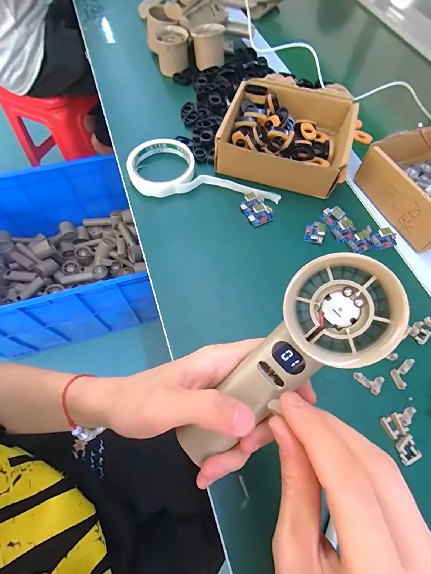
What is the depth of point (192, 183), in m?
0.403
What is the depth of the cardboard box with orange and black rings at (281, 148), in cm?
41.0
